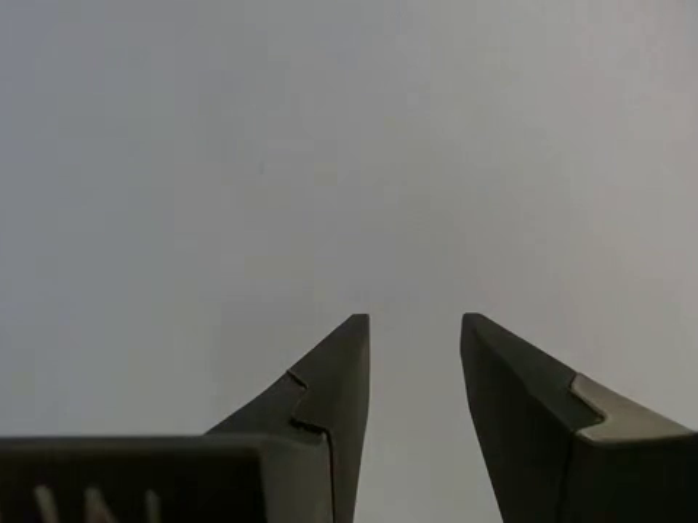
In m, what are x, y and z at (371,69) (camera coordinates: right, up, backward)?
(0.010, 0.082, -0.200)

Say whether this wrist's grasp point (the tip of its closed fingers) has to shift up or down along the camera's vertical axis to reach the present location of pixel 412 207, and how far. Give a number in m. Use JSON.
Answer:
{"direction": "up", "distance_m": 0.042}

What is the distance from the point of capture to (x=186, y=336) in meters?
0.19

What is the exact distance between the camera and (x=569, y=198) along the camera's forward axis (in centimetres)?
20.2

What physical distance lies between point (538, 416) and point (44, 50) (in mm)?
222

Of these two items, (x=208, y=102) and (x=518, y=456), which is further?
(x=208, y=102)

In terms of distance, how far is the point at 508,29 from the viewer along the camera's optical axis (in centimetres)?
20.3

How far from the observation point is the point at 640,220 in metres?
0.20

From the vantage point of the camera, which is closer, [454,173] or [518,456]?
[518,456]

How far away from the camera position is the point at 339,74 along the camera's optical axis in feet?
0.65

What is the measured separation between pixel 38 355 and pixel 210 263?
0.07 metres

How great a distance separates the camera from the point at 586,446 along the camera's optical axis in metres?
0.06

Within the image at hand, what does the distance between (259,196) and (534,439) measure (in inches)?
5.98

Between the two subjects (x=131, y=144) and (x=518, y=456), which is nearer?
(x=518, y=456)

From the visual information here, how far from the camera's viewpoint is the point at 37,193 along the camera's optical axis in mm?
193

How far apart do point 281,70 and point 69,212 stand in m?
0.10

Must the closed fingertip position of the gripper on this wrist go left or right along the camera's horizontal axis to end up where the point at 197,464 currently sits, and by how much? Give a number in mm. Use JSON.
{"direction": "left", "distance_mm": 29}

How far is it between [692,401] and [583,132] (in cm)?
13.1

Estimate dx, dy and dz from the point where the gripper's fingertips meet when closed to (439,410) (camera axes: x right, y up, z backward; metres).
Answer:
(0.020, -0.044, -0.089)

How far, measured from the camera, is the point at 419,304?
0.20 m

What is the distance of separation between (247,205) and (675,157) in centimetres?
19.1

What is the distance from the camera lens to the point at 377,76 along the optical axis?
20.0 centimetres

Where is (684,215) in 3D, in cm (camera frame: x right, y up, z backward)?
(15.3, 2.1, -20.4)

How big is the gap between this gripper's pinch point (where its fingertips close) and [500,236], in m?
0.11

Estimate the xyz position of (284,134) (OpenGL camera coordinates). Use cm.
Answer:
(-2.6, 5.2, -19.7)
